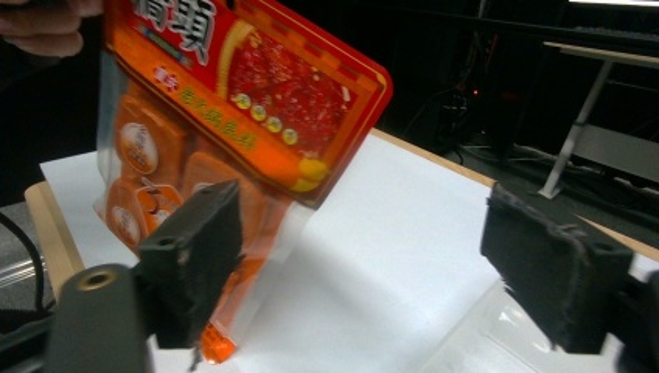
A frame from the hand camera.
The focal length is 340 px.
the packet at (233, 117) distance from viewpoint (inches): 7.4
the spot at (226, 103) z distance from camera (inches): 7.4
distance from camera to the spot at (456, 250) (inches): 15.7
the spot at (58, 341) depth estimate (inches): 1.9
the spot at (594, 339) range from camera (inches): 2.7
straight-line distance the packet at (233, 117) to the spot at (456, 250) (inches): 12.3
